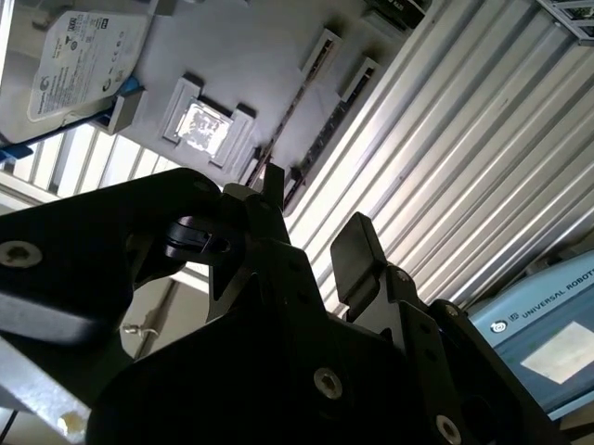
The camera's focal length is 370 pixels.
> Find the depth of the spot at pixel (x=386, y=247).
Approximately 0.375 metres.
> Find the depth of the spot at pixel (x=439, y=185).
Approximately 0.342 metres.
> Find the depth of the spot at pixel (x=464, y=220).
Approximately 0.360 metres.
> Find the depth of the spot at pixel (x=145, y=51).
Approximately 0.279 metres.
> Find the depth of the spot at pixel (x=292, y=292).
Approximately 0.080 metres.
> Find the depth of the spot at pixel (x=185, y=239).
Approximately 0.099 metres.
